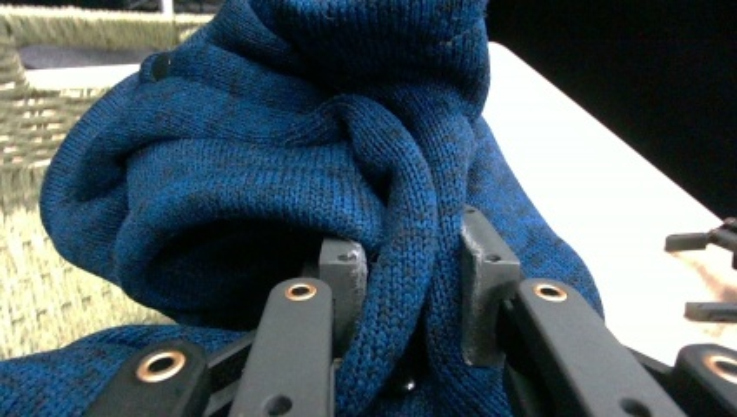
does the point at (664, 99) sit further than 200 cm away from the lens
no
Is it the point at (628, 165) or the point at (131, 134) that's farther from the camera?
the point at (628, 165)
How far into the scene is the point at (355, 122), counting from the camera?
8.9 cm
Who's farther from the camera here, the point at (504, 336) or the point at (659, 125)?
the point at (659, 125)
